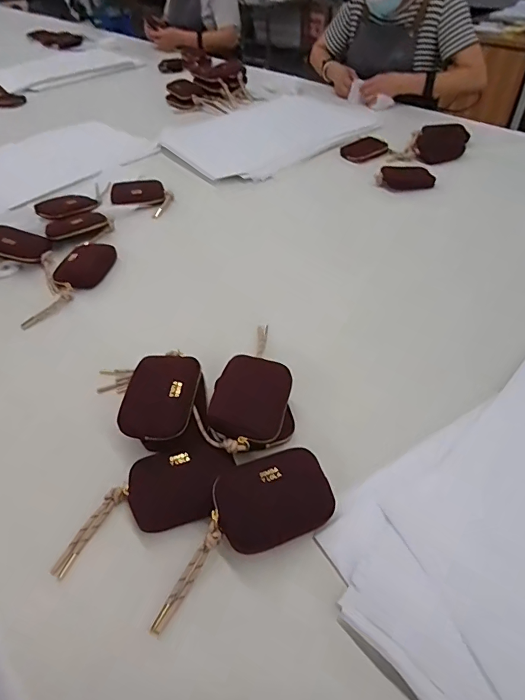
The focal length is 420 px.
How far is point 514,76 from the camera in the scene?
2.021 meters

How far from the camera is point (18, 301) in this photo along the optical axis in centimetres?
67.8

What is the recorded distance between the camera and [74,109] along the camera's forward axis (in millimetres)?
1502

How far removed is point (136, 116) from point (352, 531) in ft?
5.507

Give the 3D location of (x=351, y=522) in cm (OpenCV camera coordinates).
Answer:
(9.0, 17.4, 42.3)

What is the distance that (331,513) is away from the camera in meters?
0.423

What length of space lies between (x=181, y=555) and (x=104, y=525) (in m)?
0.090

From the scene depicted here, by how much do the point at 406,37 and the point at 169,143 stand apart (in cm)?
76.1

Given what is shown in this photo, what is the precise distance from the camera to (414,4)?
1.168 meters

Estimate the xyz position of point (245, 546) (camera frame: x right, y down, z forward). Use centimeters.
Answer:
(-1.6, 19.2, 40.7)

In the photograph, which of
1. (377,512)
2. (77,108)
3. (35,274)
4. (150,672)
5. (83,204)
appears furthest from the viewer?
(77,108)

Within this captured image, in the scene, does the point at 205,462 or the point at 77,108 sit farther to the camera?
the point at 77,108

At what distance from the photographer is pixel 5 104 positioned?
138.4 centimetres

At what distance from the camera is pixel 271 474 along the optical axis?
0.427 m

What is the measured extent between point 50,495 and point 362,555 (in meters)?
0.379

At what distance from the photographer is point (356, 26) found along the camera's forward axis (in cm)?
129.5

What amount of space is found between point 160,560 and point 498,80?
8.499 ft

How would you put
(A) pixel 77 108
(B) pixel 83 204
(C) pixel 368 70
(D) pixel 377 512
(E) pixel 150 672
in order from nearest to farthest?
(E) pixel 150 672 < (D) pixel 377 512 < (B) pixel 83 204 < (C) pixel 368 70 < (A) pixel 77 108

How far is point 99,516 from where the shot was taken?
0.440 metres

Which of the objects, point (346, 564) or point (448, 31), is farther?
point (448, 31)

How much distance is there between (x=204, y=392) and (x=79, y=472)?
194mm

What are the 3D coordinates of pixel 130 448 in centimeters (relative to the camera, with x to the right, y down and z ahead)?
(-17.8, 13.3, 56.5)

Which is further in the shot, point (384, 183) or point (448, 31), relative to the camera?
point (448, 31)
